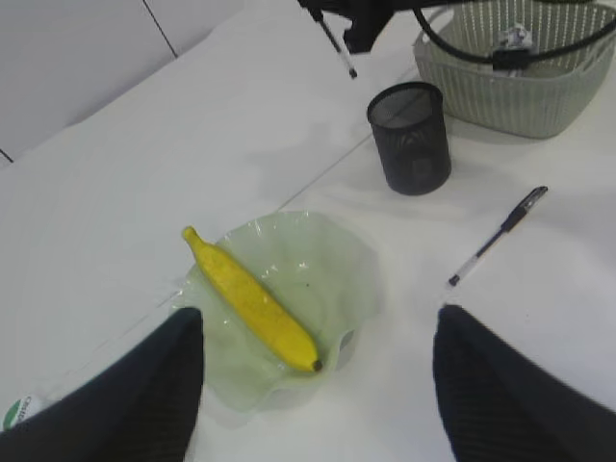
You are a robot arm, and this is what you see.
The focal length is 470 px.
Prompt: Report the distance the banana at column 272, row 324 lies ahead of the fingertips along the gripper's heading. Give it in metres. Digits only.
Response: 0.303

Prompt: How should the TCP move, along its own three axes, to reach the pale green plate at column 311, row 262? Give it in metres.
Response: left: 0.002, then down: 0.171, then forward: 0.385

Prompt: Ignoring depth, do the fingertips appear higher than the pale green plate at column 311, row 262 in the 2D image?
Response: nope

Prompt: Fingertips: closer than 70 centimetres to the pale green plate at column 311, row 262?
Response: yep

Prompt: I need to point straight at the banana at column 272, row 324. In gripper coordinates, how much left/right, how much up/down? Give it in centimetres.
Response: left: 4.1, then down: 20.0

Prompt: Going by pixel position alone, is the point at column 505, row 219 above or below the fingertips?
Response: above

